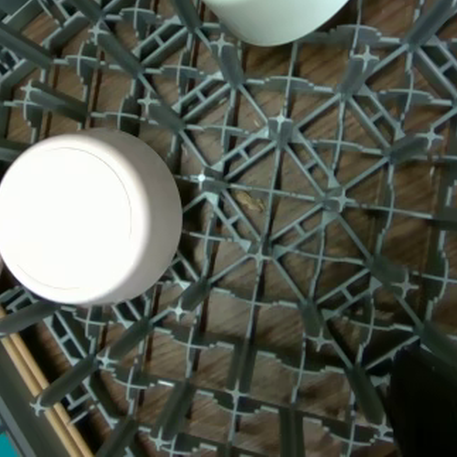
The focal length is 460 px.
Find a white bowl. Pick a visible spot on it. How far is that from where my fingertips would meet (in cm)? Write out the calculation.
Where the fingertips would meet: pixel (173, 369), depth ≈ 9.5 cm
White bowl: pixel (88, 203), depth ≈ 26.1 cm
Forward = object depth - fingertip depth = 26.1 - 9.5 = 16.6 cm
Right of the fingertips ≈ -4.8 cm
Down from the fingertips ≈ -3.3 cm
Total distance = √(forward² + right² + down²) = √(16.6² + (-4.8)² + (-3.3)²) = 17.6 cm
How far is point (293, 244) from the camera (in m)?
0.32
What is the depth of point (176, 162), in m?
0.34
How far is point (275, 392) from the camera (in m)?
0.32
